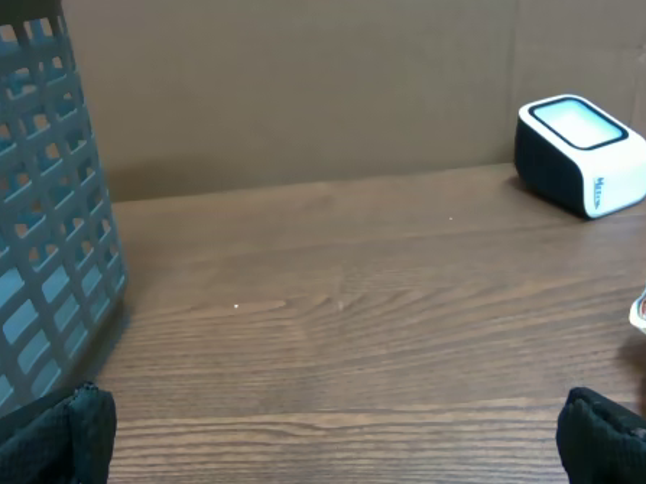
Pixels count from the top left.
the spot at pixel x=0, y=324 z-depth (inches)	9.6
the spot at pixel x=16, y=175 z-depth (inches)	10.5
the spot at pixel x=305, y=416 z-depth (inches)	11.8
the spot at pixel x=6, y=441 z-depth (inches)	2.8
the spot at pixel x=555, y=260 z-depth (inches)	15.9
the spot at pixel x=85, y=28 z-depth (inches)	22.7
